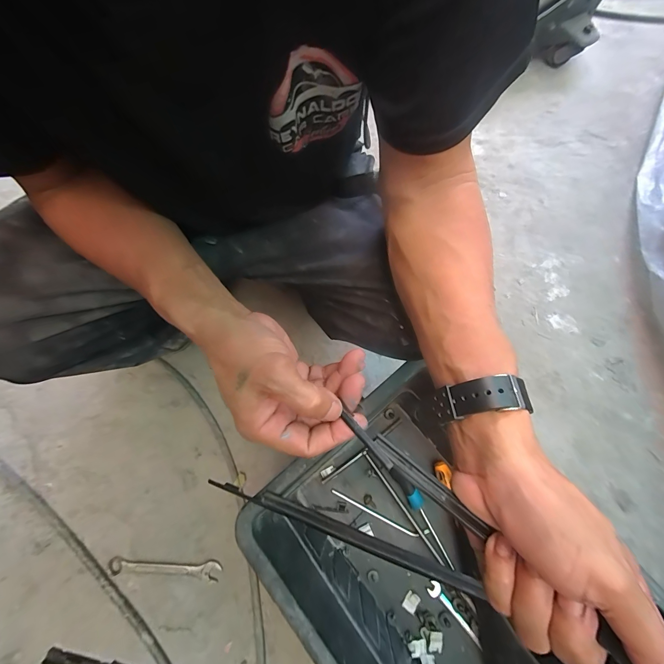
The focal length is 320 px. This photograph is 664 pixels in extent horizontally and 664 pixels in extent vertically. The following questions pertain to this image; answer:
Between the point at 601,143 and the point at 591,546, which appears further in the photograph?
the point at 601,143

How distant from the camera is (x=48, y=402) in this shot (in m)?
0.625

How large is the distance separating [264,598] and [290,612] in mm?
261

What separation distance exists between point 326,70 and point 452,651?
2.410ft

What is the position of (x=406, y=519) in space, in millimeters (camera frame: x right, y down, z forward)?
(125, 315, 533)

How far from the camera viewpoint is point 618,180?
2.597ft

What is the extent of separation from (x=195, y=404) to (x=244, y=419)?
448 millimetres

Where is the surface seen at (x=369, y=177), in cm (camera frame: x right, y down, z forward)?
(4.4, -17.9, 36.6)

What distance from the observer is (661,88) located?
0.890 meters

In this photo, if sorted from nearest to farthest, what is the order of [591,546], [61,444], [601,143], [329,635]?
[591,546] → [329,635] → [61,444] → [601,143]

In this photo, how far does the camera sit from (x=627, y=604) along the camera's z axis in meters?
0.144

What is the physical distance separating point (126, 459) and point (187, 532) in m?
0.180

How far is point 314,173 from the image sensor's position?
0.356m

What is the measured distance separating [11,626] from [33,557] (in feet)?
0.318

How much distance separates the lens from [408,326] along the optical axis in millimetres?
306

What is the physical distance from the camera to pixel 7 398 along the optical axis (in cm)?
61.7

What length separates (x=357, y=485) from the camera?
0.556 meters

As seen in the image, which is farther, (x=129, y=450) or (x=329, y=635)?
(x=129, y=450)

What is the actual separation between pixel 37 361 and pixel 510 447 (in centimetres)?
39.3

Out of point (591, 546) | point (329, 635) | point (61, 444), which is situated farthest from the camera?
point (61, 444)

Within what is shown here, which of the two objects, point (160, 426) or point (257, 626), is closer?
point (257, 626)

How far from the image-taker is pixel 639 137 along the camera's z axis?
0.837 metres

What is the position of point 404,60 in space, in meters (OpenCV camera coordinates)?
(0.041, -0.155, 0.181)
